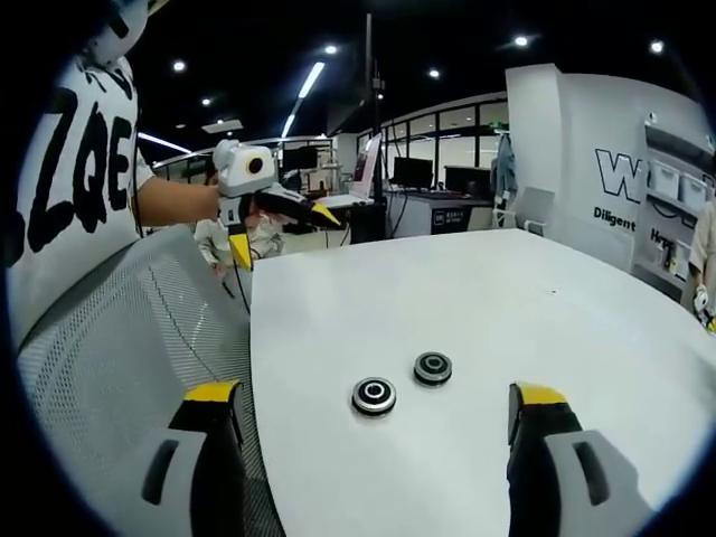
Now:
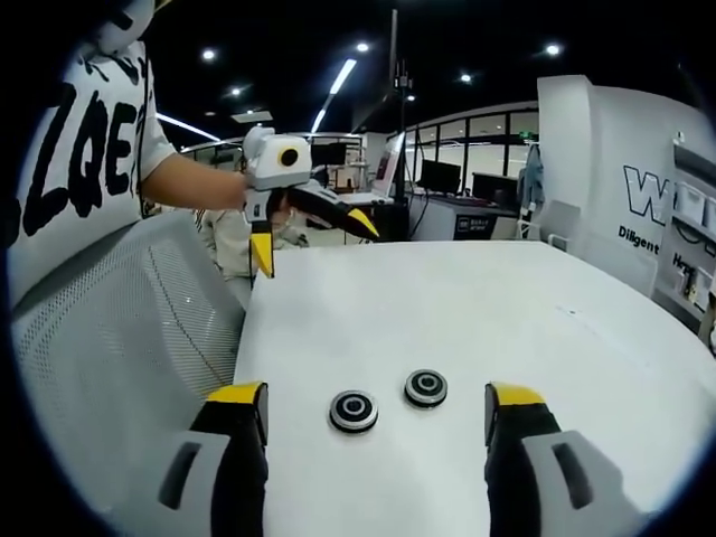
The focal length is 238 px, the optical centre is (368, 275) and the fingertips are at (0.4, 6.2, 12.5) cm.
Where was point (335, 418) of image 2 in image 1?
[357, 403]
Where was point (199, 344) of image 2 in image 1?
[205, 356]
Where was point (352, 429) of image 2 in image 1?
[373, 412]
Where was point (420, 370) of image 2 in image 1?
[426, 353]
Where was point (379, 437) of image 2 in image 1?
[399, 418]
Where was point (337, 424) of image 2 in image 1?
[359, 408]
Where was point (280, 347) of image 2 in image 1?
[279, 346]
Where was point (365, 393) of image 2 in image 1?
[382, 378]
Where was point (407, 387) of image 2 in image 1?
[417, 368]
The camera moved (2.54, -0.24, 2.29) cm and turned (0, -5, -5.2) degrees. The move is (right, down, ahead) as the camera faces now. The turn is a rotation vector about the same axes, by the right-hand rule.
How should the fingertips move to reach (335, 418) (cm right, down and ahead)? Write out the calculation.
Match in image 1: (357, 403)
Lens distortion: too large to triangulate
Depth ≈ 17.8 cm
Right of the camera ≈ -2.9 cm
Down from the camera ≈ 12.4 cm
From the fingertips = (right, down, depth) − fingertips = (-2.9, 12.4, 17.8) − (0.4, 6.2, 12.5) = (-3.3, 6.2, 5.3) cm
Between the fingers? no
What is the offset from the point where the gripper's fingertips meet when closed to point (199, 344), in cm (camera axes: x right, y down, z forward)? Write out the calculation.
Match in image 1: (205, 356)
Lens distortion: too large to triangulate
Depth ≈ 21.7 cm
Right of the camera ≈ -19.5 cm
Down from the camera ≈ 7.9 cm
From the fingertips = (right, down, depth) − fingertips = (-19.5, 7.9, 21.7) − (0.4, 6.2, 12.5) = (-19.9, 1.7, 9.2) cm
Between the fingers? no
